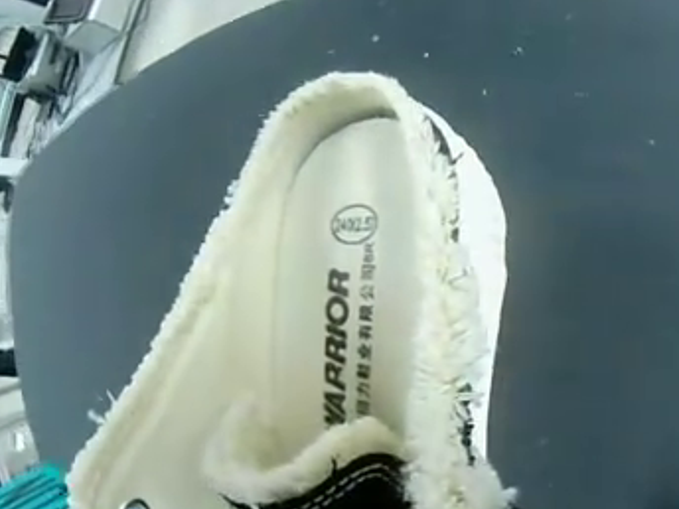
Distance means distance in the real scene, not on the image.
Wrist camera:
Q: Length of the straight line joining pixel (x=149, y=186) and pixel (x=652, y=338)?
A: 14.3 inches
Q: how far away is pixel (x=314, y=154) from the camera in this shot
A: 4.7 inches
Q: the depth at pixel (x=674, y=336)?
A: 6.4 inches
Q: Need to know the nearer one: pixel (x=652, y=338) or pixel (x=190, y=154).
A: pixel (x=652, y=338)
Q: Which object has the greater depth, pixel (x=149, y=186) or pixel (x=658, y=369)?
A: pixel (x=149, y=186)
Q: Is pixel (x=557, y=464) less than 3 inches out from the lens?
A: no
